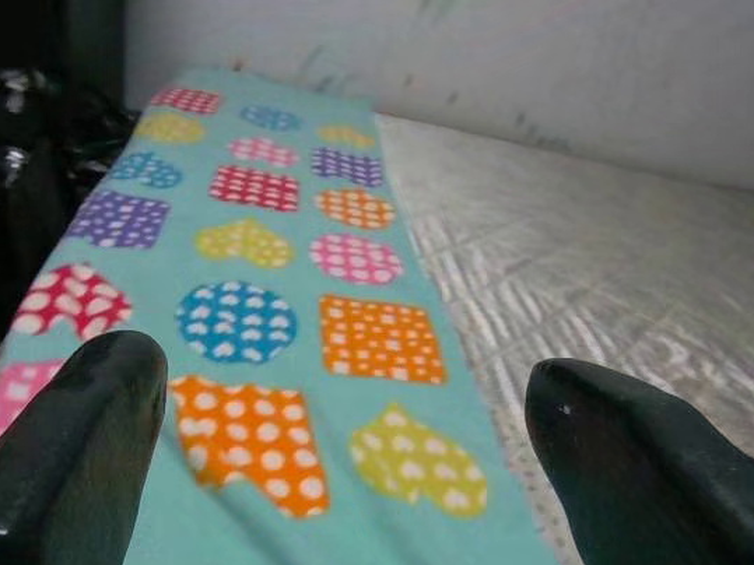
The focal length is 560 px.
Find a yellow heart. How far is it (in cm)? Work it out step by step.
Position in the image: (406, 460)
Endpoints: (359, 429), (483, 511)
Size in the image = sqrt((483 - 359)^2 + (511 - 429)^2) = 149 px
True size ≈ 12.3 cm
Depth = focal length * true size / size in the image = 560 * 12.3 / 149 = 46.2 cm
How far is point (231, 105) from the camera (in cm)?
111.7
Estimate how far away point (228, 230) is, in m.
0.74
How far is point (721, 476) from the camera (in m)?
0.06
